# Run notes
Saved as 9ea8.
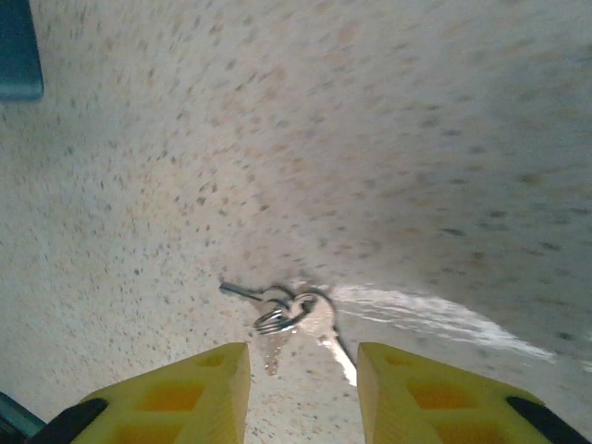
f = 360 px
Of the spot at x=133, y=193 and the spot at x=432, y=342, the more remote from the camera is the spot at x=133, y=193.
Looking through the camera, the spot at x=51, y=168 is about 8 inches away.
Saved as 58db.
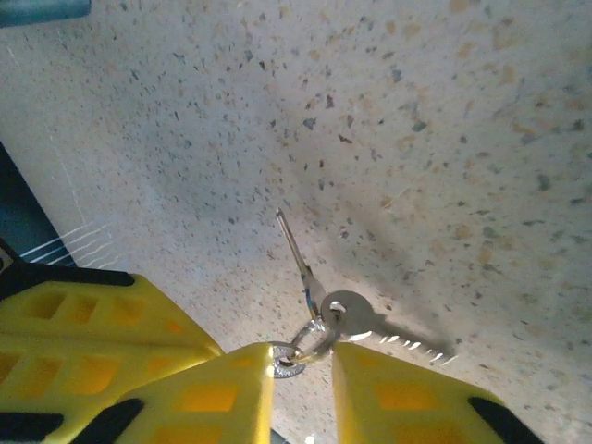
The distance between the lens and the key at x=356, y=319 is 5 inches.
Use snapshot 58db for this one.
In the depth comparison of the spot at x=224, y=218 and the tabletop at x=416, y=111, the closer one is the tabletop at x=416, y=111.
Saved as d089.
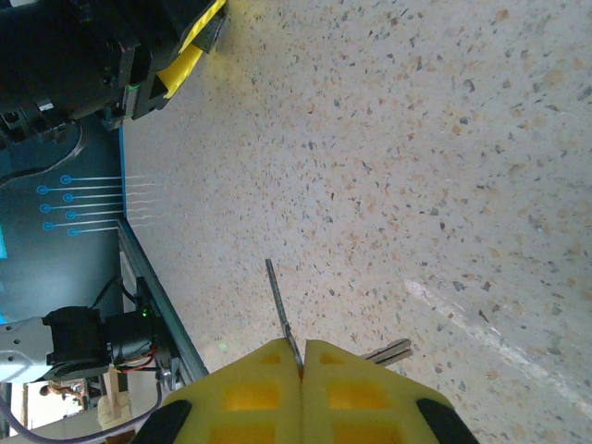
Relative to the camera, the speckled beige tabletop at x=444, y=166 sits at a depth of 5 inches.
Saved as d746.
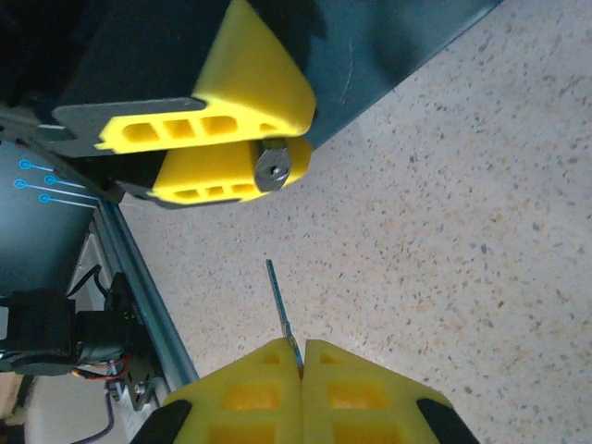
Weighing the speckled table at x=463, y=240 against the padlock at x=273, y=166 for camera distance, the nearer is the padlock.
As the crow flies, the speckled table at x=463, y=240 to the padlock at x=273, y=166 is 5 inches.
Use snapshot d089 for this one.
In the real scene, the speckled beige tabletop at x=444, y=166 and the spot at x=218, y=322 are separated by 10 inches, point to point.
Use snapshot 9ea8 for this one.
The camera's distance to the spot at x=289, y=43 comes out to 4 inches.
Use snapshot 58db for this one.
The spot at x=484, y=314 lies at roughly 4 inches from the camera.
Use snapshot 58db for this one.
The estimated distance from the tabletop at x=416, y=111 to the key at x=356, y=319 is 3 inches.
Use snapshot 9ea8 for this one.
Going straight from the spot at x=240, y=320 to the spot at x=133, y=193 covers 3 inches.
